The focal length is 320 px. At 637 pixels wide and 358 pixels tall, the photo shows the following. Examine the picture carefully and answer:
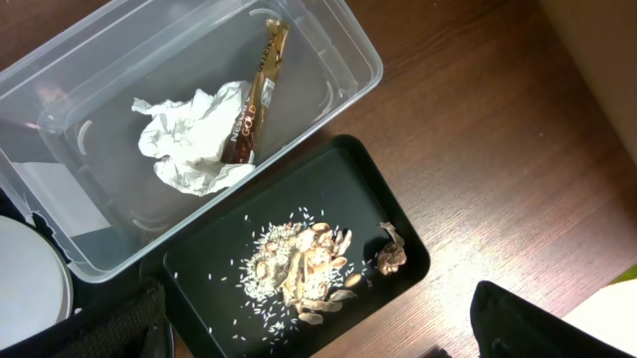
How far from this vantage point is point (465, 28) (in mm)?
418

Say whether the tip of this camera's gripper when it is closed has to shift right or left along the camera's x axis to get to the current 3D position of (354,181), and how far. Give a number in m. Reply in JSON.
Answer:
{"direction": "right", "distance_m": 0.048}

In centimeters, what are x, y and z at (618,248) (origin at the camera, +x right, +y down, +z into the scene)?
(41.1, 9.5, 43.5)

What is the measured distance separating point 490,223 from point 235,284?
328mm

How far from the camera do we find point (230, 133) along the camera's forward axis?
0.329 m

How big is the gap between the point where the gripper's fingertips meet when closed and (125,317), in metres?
0.049

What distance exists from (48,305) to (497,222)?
1.769 ft

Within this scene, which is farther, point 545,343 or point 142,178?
point 142,178

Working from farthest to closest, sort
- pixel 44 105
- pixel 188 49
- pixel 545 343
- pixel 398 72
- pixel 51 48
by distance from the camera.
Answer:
pixel 398 72, pixel 188 49, pixel 44 105, pixel 51 48, pixel 545 343

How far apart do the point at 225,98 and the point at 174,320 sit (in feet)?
0.815

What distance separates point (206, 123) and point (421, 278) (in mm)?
288

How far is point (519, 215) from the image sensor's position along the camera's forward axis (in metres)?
0.420

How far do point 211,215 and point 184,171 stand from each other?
0.070 m

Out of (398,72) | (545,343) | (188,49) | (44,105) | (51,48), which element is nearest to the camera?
(545,343)

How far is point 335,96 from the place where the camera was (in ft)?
1.274

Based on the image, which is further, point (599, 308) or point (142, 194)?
point (599, 308)

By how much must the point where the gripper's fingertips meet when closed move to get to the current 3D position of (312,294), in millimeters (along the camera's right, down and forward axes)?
(-4, 102, 283)

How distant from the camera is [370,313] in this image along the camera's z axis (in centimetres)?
37.7

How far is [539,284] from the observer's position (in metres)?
0.421

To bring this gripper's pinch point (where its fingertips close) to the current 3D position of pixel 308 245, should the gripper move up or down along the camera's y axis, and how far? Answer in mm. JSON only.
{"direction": "down", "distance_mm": 44}

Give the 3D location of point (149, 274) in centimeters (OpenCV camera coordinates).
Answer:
(-18.7, 10.9, 36.2)

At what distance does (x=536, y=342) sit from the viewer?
67mm

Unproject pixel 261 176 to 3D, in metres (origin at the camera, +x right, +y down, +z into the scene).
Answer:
(-0.064, -0.002, 0.380)

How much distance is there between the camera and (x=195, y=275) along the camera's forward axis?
371 millimetres

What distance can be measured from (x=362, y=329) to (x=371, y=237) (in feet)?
0.375

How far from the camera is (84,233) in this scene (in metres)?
0.288

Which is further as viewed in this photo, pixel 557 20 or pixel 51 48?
pixel 557 20
